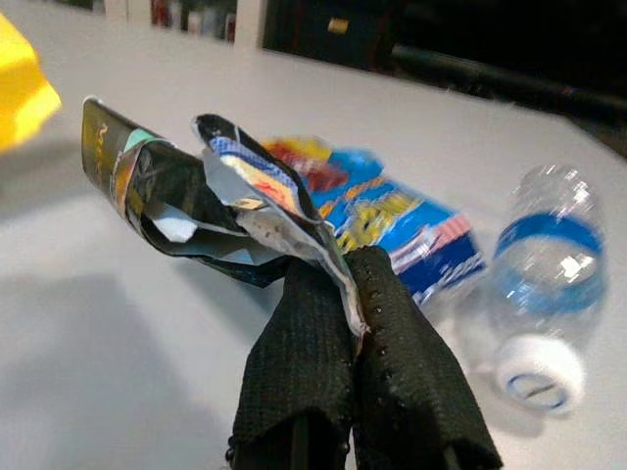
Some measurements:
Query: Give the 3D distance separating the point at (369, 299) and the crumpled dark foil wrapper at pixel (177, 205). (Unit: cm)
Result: 6.3
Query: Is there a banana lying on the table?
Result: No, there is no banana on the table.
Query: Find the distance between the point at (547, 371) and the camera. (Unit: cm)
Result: 14.9
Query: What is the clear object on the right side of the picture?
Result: An empty plastic bottle
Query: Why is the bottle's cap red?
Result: It's not red; the cap is white.
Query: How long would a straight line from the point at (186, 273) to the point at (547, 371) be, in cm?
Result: 15.8
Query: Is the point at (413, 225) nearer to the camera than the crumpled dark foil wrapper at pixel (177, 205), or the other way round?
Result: crumpled dark foil wrapper at pixel (177, 205)
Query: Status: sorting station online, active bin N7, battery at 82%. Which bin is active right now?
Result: Bin N7
